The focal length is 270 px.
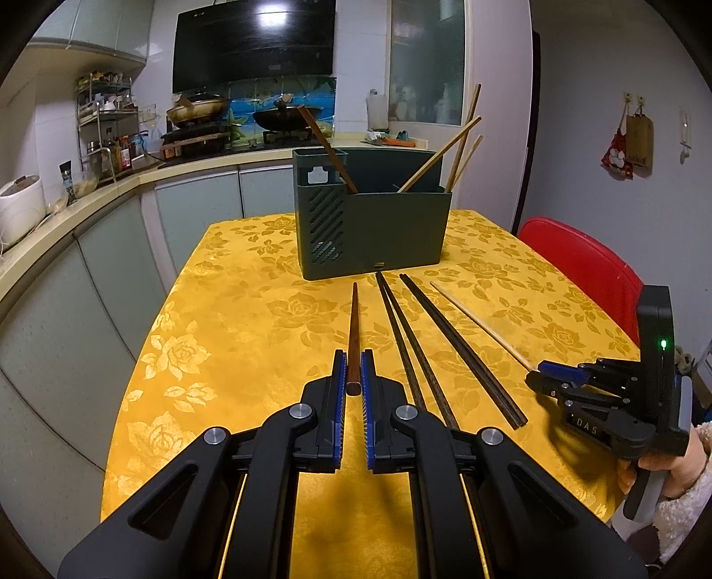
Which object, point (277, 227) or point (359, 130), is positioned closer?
point (277, 227)

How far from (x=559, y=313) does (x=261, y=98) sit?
61.68 inches

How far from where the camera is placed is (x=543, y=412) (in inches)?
7.47

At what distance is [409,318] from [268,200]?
869mm

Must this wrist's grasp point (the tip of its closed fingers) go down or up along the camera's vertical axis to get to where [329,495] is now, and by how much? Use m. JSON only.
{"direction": "down", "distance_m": 0.101}

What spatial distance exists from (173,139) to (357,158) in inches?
40.32

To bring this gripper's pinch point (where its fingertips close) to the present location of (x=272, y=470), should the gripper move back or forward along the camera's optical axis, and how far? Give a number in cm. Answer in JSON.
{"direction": "back", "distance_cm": 7.9}

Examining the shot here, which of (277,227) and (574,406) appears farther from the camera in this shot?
(277,227)

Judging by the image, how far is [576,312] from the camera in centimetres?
31.2

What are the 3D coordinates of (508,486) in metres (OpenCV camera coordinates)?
(0.035, 0.044, 0.043)

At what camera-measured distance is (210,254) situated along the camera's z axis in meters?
0.418

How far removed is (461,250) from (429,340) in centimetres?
24.2

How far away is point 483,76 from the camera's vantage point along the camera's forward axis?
62.0 centimetres

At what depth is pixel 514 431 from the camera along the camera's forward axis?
0.179 m

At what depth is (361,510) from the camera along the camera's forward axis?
13.6 centimetres

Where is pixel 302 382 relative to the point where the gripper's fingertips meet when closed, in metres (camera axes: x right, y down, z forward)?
(-0.044, 0.044, 0.095)

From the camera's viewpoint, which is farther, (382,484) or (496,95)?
(496,95)

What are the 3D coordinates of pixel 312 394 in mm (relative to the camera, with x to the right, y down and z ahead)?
(-14, 35, 88)

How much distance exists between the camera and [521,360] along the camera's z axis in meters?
0.244

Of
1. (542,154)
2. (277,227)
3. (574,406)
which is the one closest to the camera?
(574,406)

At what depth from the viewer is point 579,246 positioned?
63.9 centimetres

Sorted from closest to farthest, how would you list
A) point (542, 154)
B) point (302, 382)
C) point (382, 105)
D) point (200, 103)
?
point (302, 382)
point (200, 103)
point (382, 105)
point (542, 154)

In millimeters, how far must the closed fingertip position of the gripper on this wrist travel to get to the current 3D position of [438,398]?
120

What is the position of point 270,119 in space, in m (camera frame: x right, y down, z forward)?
(-0.346, -0.715, 0.937)

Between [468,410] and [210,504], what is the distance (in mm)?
213

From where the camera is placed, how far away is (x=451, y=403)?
20.8 cm
